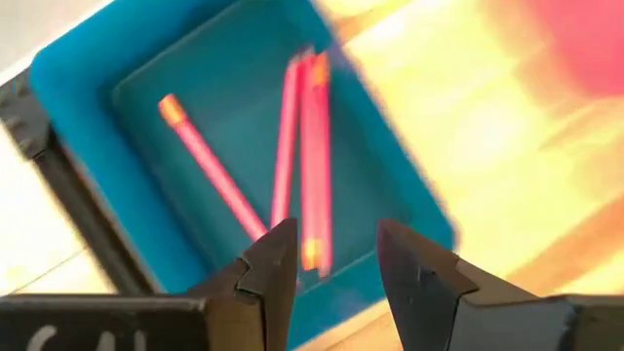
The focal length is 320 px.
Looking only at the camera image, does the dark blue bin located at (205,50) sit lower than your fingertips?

No.

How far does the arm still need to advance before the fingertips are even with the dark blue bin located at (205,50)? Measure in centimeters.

18.6 cm.

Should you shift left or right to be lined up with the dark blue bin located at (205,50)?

Left, that's it.

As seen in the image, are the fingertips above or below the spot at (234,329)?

The fingertips appear above the spot at (234,329) in the image.

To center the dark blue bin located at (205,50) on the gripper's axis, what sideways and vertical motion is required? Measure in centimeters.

Go 10.2 cm left and 6.7 cm up.

